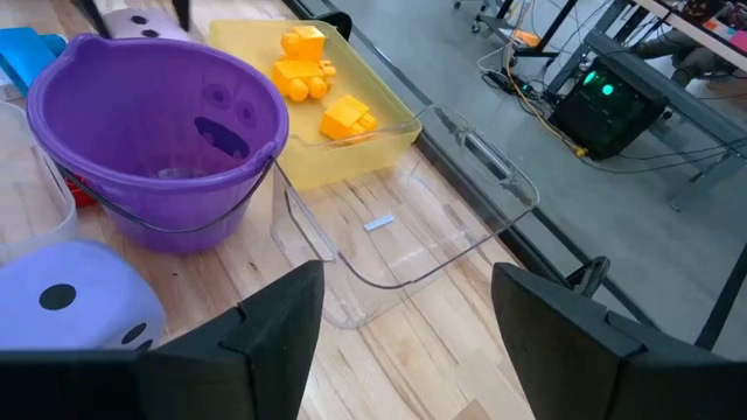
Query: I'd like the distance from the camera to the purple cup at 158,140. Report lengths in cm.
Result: Around 36.3 centimeters
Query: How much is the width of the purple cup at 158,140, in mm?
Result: Around 163 millimeters
